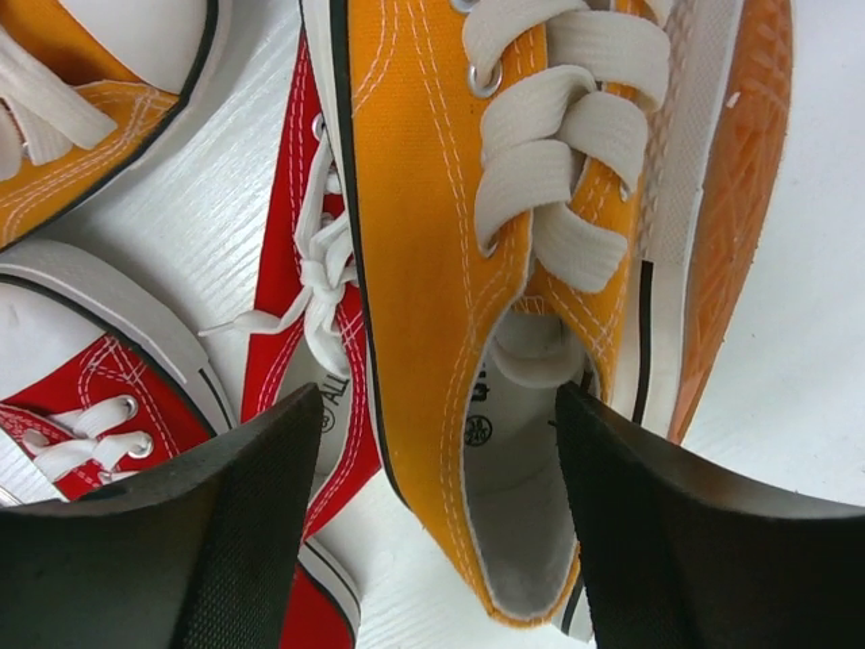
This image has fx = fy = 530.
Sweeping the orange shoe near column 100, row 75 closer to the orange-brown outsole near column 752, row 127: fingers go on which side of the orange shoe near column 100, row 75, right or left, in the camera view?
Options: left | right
left
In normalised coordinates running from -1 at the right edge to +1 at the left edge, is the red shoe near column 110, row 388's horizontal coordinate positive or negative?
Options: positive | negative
positive
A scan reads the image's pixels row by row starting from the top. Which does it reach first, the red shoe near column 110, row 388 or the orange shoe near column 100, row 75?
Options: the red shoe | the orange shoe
the orange shoe
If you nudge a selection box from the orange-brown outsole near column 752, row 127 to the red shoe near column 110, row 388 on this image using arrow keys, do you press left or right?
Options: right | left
left
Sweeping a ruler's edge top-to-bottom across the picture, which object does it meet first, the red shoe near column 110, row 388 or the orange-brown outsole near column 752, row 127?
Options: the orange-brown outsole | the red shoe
the orange-brown outsole
